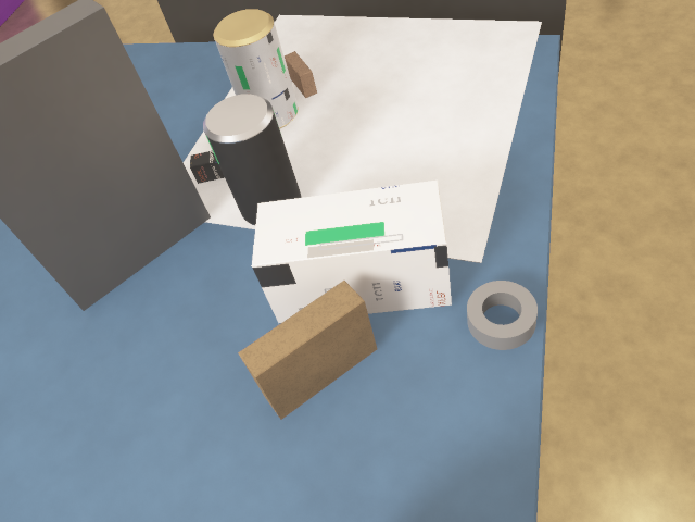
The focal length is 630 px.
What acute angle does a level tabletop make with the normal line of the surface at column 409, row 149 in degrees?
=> around 90 degrees
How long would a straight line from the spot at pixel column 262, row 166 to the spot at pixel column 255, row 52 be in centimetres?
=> around 15.1 cm
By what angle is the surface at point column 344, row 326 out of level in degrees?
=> around 90 degrees
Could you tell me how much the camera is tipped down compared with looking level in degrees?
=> around 51 degrees
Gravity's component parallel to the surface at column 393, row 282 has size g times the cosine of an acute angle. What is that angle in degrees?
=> around 0 degrees
